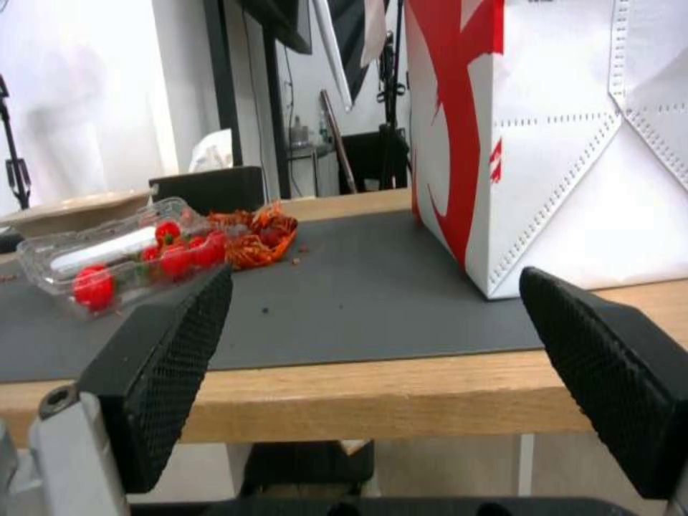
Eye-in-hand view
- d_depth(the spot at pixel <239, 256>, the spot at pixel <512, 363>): 8.4 in.
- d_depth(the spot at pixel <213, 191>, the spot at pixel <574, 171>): 20.6 in.
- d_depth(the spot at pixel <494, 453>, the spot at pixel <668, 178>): 38.6 in.
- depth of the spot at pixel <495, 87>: 9.2 in.
